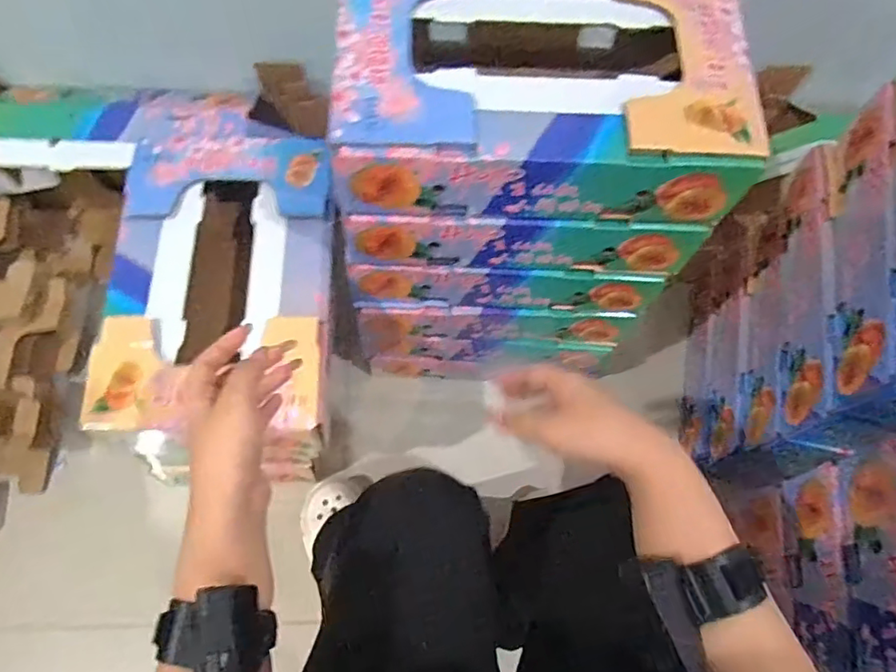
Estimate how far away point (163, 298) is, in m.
0.649
